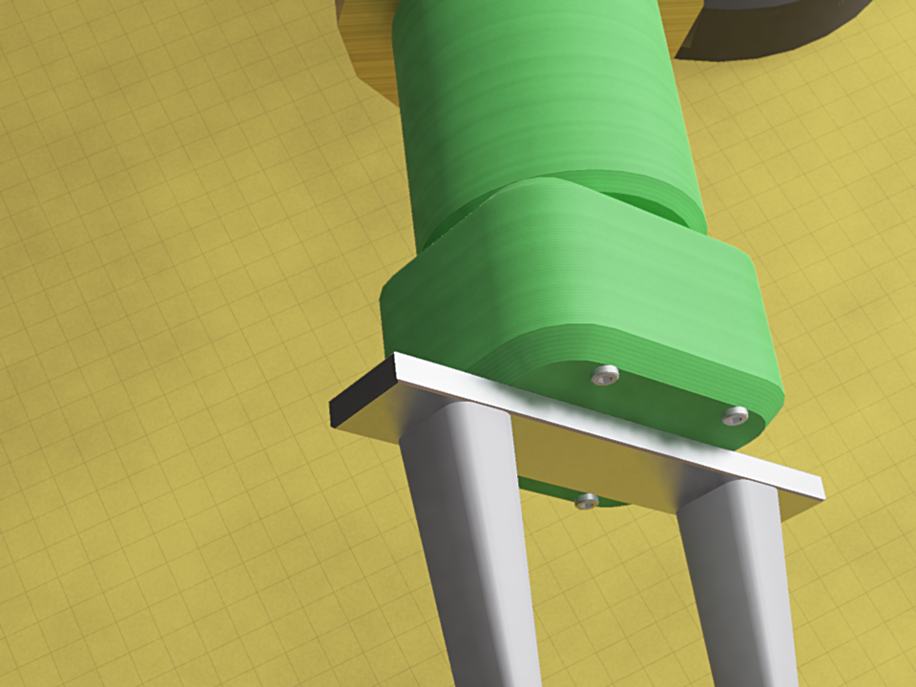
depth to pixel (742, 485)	32.3 cm.
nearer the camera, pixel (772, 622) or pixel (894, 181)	Pixel (772, 622).
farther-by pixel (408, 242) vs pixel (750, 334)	17.3 cm.
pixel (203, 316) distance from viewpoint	47.5 cm.
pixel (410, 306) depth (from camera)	31.3 cm.
